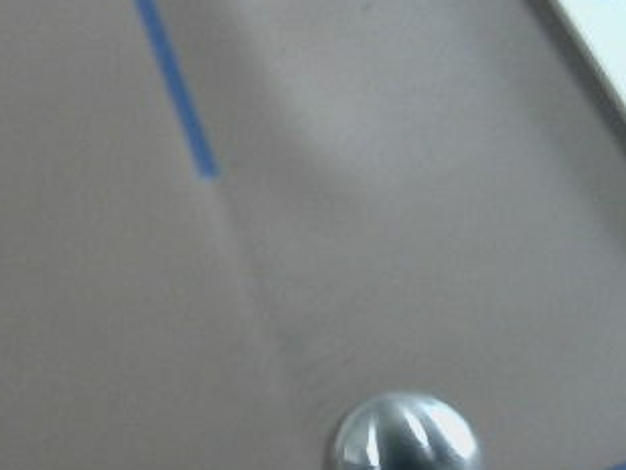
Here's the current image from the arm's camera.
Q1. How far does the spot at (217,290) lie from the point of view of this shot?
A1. 17.5 inches

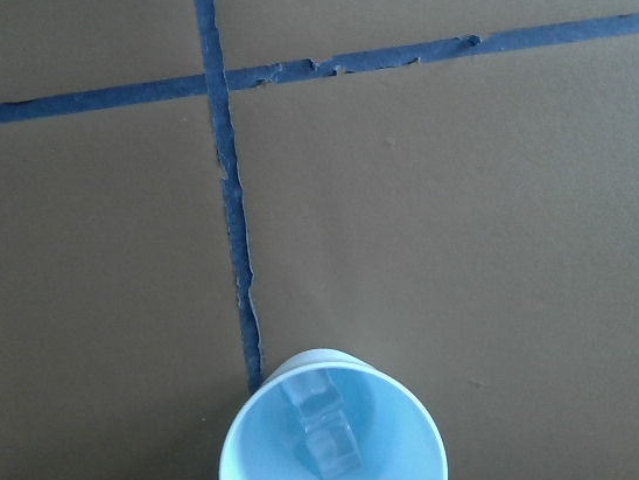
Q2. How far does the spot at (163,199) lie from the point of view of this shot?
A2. 10.2 inches

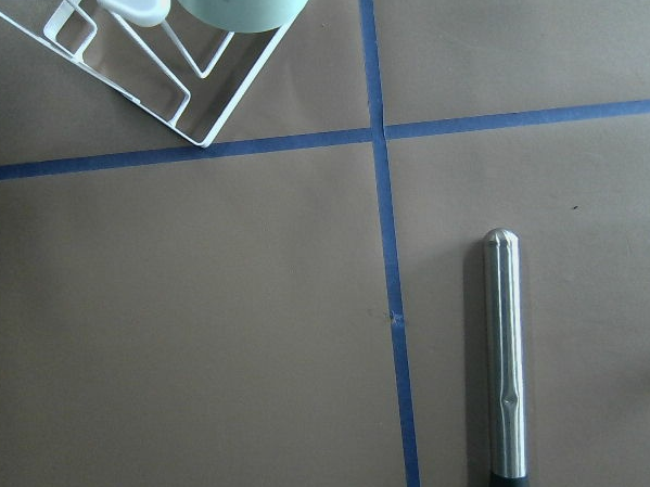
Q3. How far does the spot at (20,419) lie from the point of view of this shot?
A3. 14.3 inches

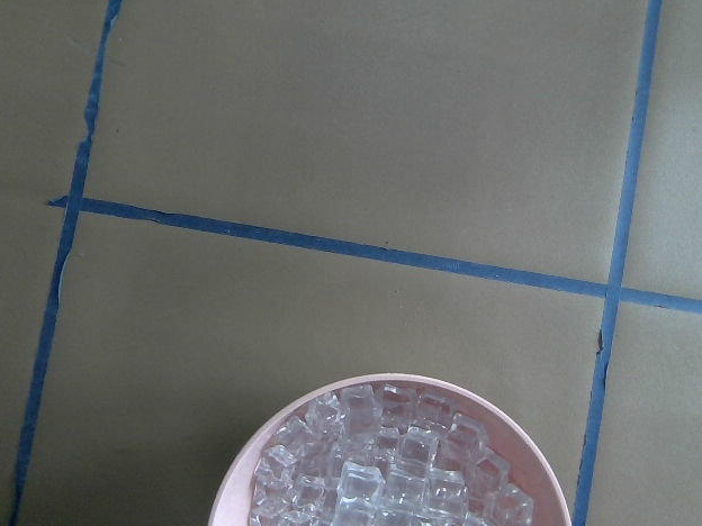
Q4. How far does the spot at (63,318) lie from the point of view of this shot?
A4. 15.0 inches

